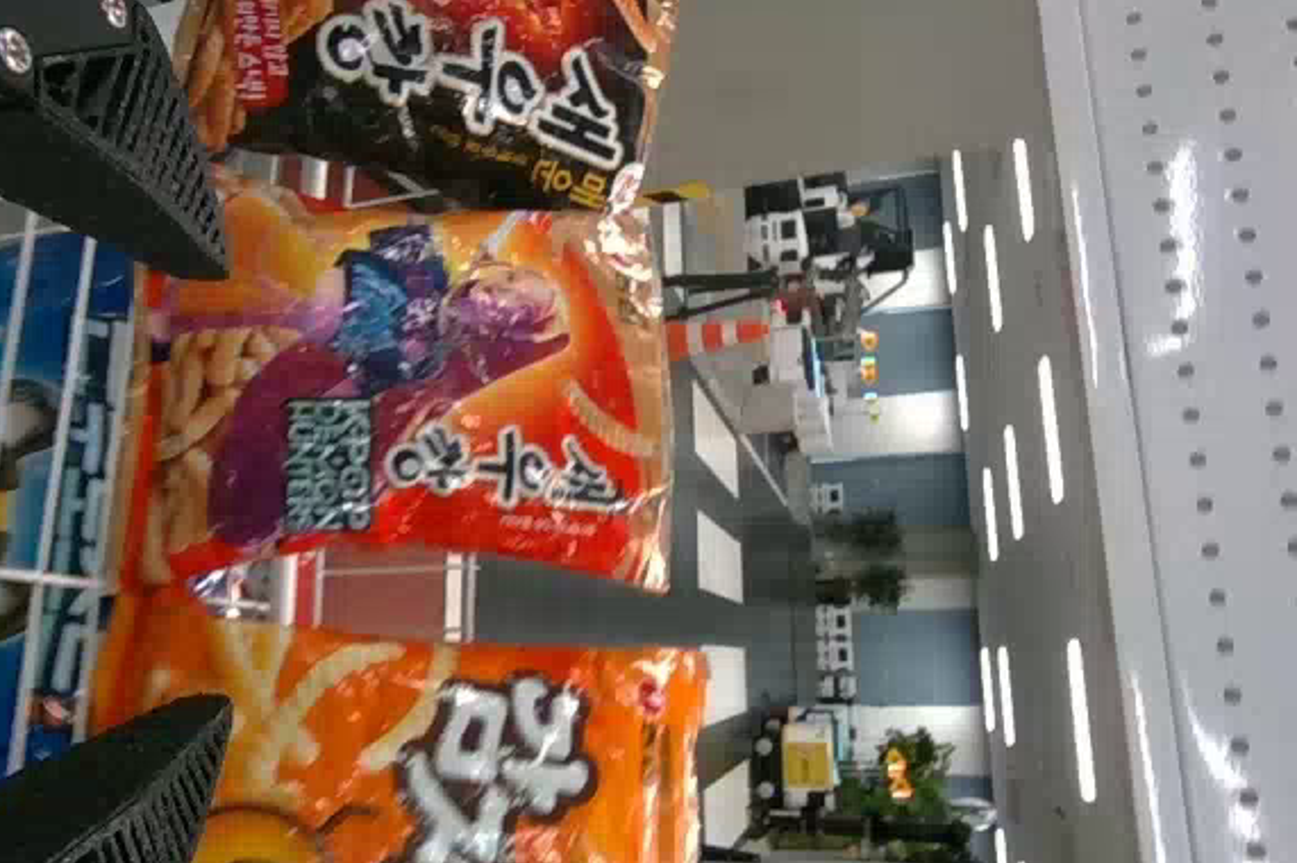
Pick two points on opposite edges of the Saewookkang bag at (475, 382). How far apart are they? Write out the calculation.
True size ≈ 20.3 cm
Edge pixels: (152, 378), (667, 385)
Size in pixels = √((667 − 152)² + (385 − 378)²) = 515 px
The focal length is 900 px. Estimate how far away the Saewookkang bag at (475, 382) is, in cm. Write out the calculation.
Depth = focal length × true size / size in pixels = 900 × 20.3 / 515 = 35.5 cm
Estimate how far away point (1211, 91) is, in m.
0.331
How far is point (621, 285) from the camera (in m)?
0.383
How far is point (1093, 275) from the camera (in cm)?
32.8
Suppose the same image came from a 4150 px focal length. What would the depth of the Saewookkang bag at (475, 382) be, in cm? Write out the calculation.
Depth = focal length × true size / size in pixels = 4150 × 20.3 / 515 = 163.6 cm
